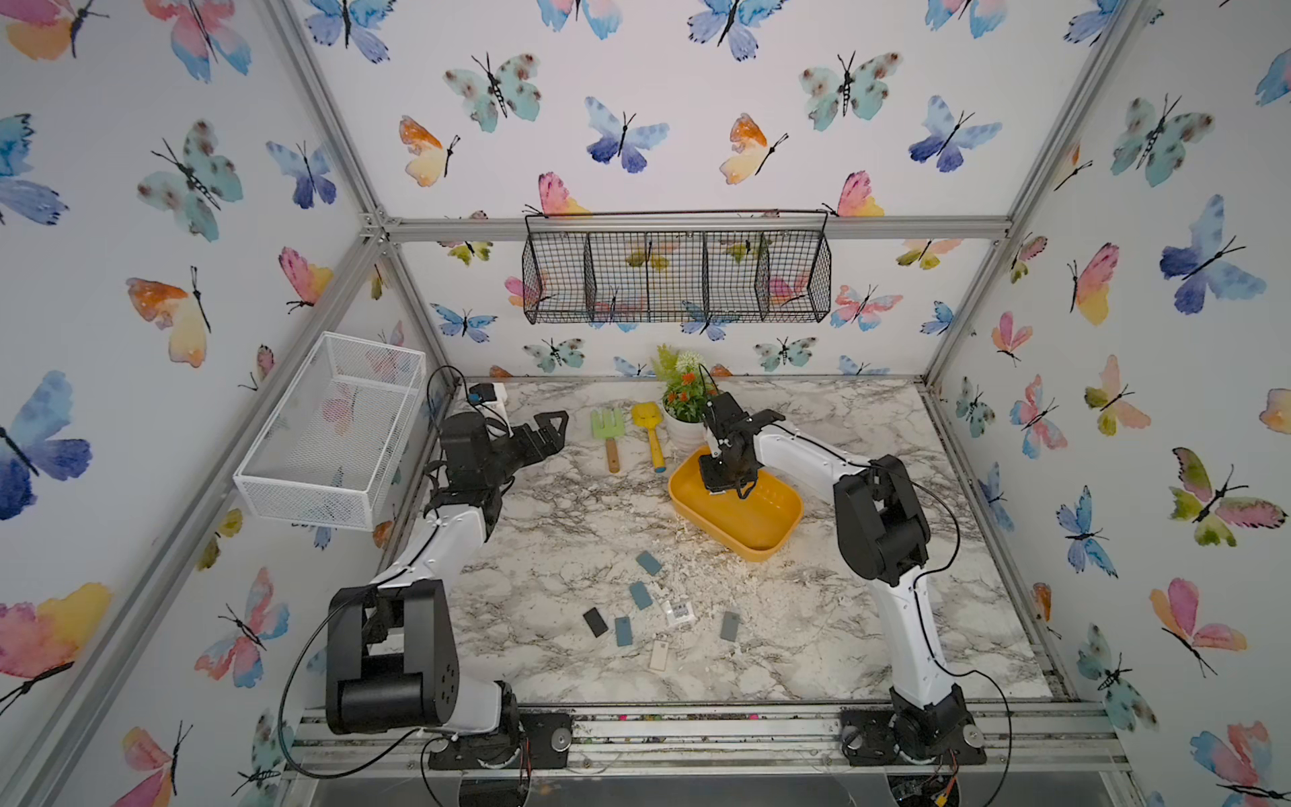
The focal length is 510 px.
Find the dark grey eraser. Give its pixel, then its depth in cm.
(594, 621), 86.8 cm
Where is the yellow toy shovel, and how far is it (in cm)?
(648, 415), 113.6 cm
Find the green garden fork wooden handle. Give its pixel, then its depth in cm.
(608, 426), 114.6 cm
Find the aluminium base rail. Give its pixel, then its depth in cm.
(772, 738), 76.7 cm
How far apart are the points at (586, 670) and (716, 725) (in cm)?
22.0
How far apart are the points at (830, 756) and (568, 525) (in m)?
0.575
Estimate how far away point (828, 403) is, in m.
1.190
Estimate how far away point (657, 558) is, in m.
0.945
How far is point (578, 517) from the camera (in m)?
1.001
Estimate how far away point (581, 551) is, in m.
0.953
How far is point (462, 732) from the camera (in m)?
0.584
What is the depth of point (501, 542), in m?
0.966
